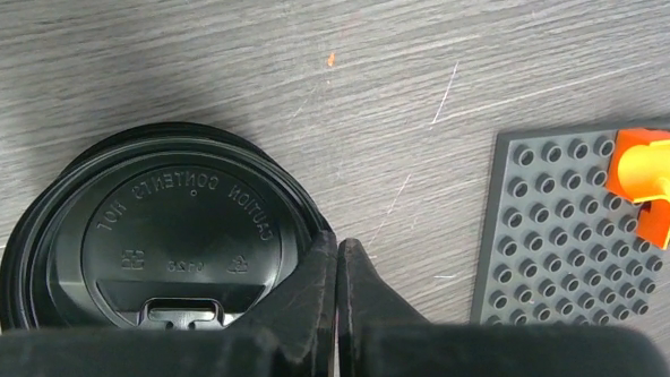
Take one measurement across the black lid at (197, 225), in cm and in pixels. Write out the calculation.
True span ≈ 8.4 cm
Opposite edges: (15, 227), (326, 224)
Apparent span = √((326 - 15)² + (227 - 224)²) = 311 px
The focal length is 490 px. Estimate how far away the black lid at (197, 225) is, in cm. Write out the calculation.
Distance from the camera = focal length · true span / apparent span = 490 · 8.4 / 311 = 13.2 cm
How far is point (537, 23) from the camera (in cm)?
21.2
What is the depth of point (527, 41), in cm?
21.4
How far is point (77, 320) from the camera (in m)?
0.14
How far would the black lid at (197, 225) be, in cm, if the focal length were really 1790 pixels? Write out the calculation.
Distance from the camera = focal length · true span / apparent span = 1790 · 8.4 / 311 = 48.3 cm
